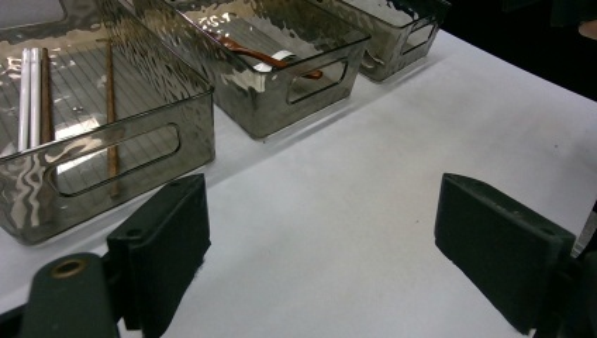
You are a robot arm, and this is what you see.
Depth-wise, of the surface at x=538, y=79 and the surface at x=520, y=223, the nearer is the surface at x=520, y=223.
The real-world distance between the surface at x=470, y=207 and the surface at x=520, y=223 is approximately 0.015 meters.
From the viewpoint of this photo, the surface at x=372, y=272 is 0.231 meters away.
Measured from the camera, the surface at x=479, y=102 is 0.417 meters away.
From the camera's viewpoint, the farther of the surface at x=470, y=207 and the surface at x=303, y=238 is the surface at x=303, y=238.
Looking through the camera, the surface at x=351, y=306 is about 0.212 meters away.
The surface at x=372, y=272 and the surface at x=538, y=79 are 0.478 meters apart.
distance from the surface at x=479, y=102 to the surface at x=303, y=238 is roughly 0.336 meters
